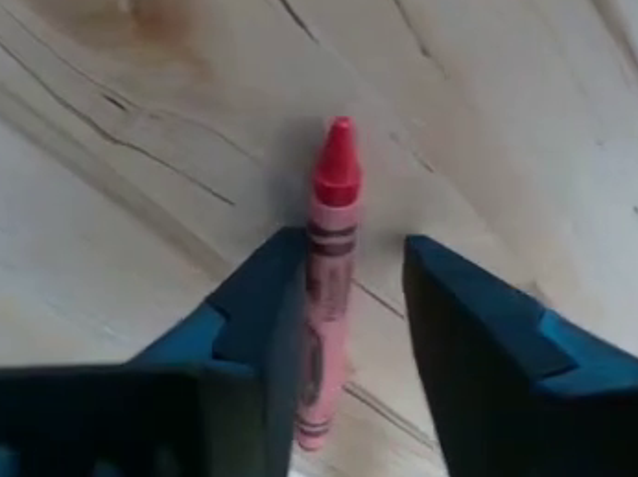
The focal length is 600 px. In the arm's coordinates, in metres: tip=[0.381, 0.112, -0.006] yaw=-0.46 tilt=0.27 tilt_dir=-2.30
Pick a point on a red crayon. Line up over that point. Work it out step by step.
Red crayon: pixel (340, 172)
Where the gripper would land: (366, 256)
Gap right in the picture: about -0.006 m
Gap up in the picture: about 0.023 m
Picture right, in the arm's axes = (cos(yaw), sin(yaw)) = (cos(-0.46), sin(-0.46)) = (0.896, -0.444)
Picture up, in the arm's axes = (-sin(yaw), cos(yaw)) = (0.444, 0.896)
Move = gap right * picture right + gap up * picture up = -0.006 * (0.896, -0.444) + 0.023 * (0.444, 0.896) = (0.005, 0.023) m
New position = tip + move = (0.381, 0.112) + (0.005, 0.023) = (0.386, 0.135) m
Length of the move = sqrt(0.005^2 + 0.023^2) = 0.024 m
Lined up already (within 0.02 m)? 0.024 >= 0.02, so no
